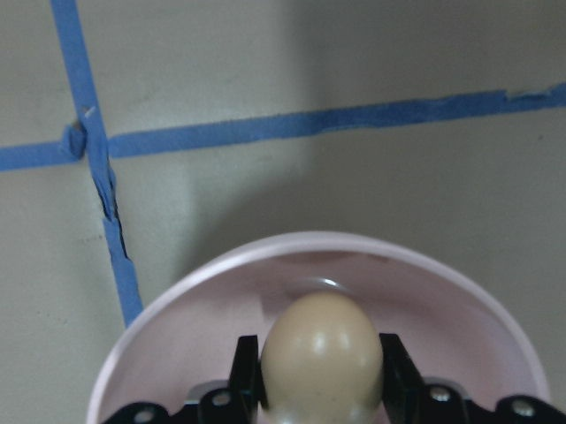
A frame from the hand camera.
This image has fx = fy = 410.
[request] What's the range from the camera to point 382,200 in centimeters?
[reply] about 17.6 centimetres
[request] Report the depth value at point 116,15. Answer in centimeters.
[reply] about 15.7 centimetres
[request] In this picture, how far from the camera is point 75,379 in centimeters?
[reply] about 19.3 centimetres
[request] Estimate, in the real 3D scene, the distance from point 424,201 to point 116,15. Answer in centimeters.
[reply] about 14.5 centimetres
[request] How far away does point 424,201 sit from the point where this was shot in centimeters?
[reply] about 17.7 centimetres
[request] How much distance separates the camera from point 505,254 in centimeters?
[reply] about 18.4 centimetres
